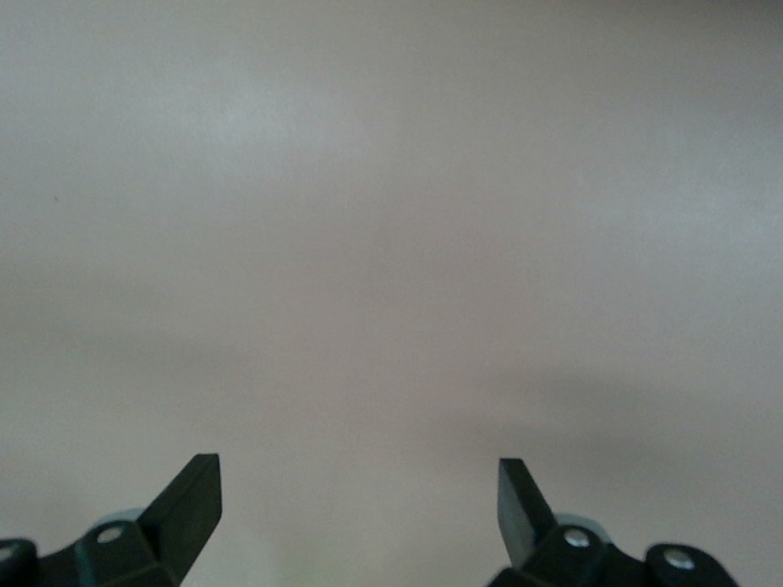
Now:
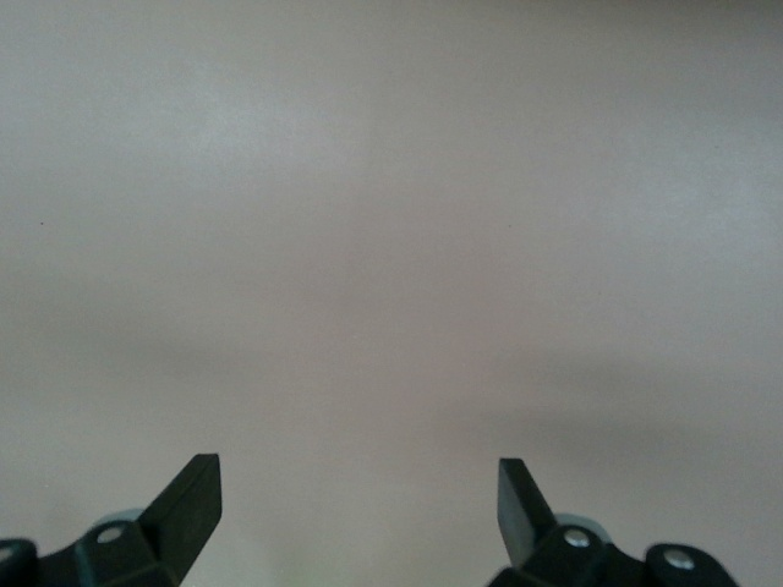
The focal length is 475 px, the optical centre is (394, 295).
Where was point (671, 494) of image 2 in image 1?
[694, 508]
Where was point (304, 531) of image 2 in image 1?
[311, 531]
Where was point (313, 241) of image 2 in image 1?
[338, 230]
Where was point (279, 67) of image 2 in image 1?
[312, 48]
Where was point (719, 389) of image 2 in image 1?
[749, 401]
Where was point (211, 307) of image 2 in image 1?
[226, 294]
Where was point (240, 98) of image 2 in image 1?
[269, 78]
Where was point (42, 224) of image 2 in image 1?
[54, 199]
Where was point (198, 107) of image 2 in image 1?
[226, 85]
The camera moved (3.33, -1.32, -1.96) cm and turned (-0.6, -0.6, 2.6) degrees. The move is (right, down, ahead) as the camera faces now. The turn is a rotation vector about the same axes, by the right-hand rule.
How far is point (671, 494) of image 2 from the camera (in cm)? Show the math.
In image 1: (694, 508)
Lens distortion: small
Without the rotation = (694, 508) rotated by (0.6, 0.6, -2.6) degrees = (709, 490)
Parallax in x = 709 - 671 = 38 px
Pixels from centre = 709 - 394 = 315 px
Depth = (focal length * move right - pixels from centre * move ahead) / parallax = (475 * 3.33 - 315 * (-1.96)) / 38 = (1581.75 - (-617.4)) / 38 = 2199.15 / 38 = 57.9 cm
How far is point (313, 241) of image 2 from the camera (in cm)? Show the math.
In image 1: (338, 230)
Lens distortion: small
Without the rotation = (338, 230) rotated by (0.6, 0.6, -2.6) degrees = (340, 228)
Parallax in x = 340 - 313 = 27 px
Pixels from centre = 340 - 394 = -54 px
Depth = (focal length * move right - pixels from centre * move ahead) / parallax = (475 * 3.33 - (-54) * (-1.96)) / 27 = (1581.75 - 105.84) / 27 = 1475.91 / 27 = 54.7 cm
